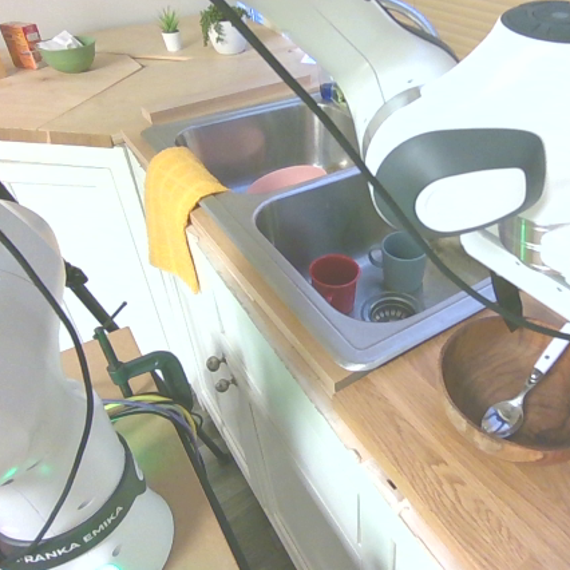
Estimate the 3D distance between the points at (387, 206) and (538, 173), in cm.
9.6
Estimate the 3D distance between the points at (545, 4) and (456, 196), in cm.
12.9
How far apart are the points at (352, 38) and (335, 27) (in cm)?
1.6
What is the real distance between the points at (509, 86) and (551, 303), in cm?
22.0
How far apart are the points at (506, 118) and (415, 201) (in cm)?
7.3
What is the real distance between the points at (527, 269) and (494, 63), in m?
0.207
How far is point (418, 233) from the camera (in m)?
0.352
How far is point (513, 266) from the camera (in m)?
0.478
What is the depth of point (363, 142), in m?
0.369
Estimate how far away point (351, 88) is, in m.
0.406
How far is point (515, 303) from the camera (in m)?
0.545
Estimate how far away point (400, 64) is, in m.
0.378
